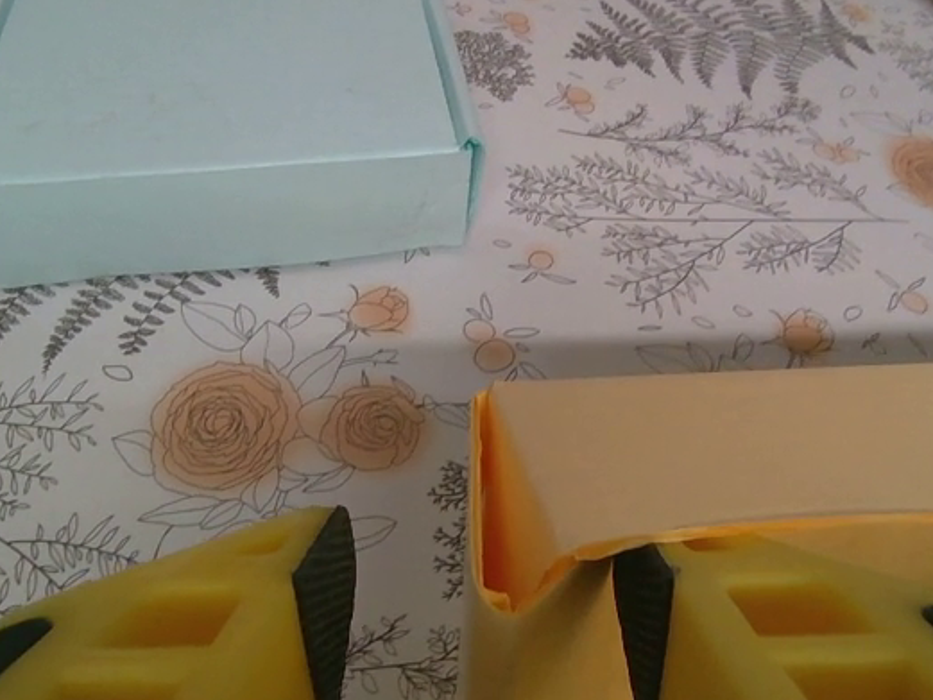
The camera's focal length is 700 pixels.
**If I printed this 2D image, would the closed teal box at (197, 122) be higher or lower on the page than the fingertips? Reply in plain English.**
The closed teal box at (197, 122) is higher in the 2D image.

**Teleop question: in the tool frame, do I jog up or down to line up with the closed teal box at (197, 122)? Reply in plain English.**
For pointing at the closed teal box at (197, 122), the required vertical shift in the gripper's frame is up.

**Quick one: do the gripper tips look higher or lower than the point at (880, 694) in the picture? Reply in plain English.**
In the picture, the gripper tips appear higher than the point at (880, 694).

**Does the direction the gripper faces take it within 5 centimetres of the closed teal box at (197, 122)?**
No

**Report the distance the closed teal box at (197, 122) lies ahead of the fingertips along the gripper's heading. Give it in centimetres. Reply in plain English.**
Moving straight along its axis, the tool tip reaches the level of the closed teal box at (197, 122) after 13.5 centimetres.

